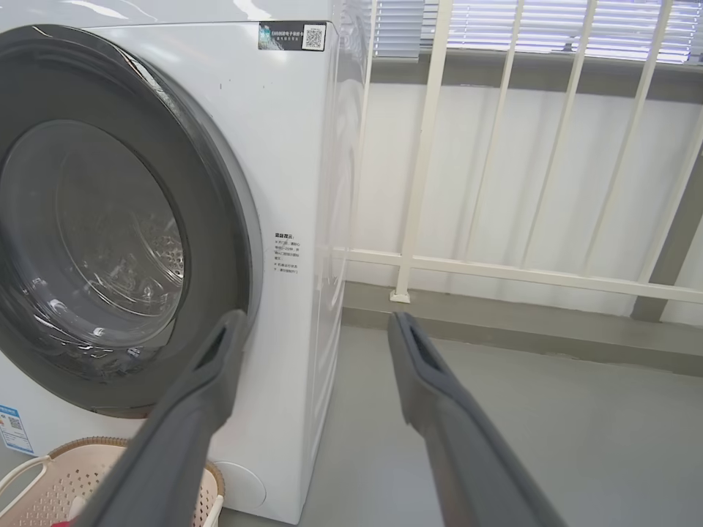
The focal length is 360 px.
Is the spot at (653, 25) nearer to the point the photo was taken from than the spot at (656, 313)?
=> yep
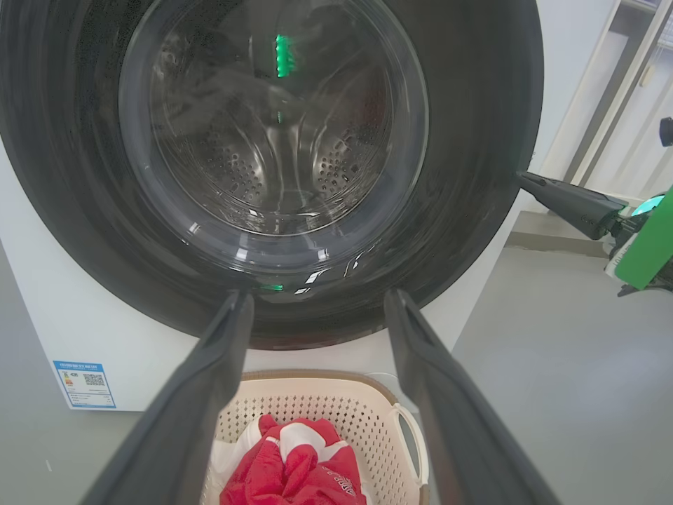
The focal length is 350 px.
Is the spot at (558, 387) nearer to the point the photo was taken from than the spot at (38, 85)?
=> nope
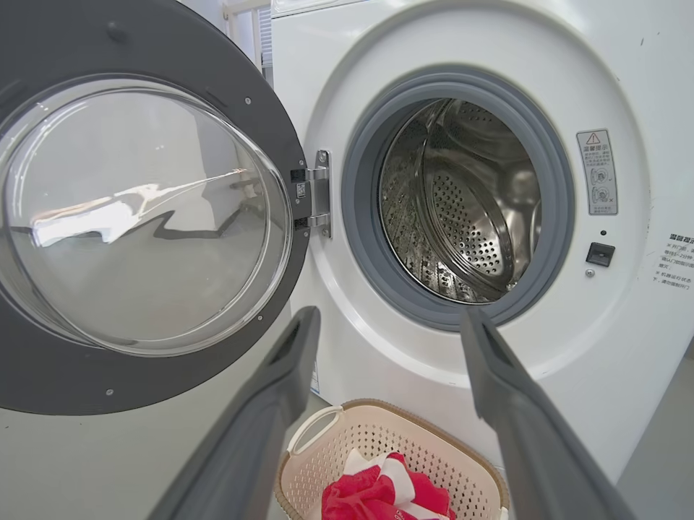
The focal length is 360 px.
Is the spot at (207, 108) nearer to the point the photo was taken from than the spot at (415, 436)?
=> yep
